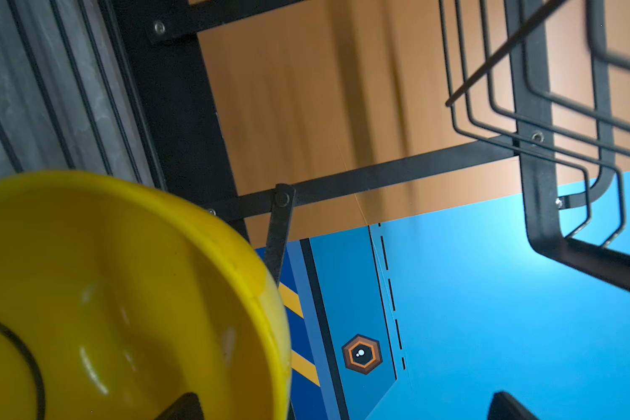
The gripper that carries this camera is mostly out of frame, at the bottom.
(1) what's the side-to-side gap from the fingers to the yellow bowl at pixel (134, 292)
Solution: 83 millimeters left
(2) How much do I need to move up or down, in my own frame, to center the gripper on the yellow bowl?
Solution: 22 millimeters up
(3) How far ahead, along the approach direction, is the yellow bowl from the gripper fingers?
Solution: 31 millimeters
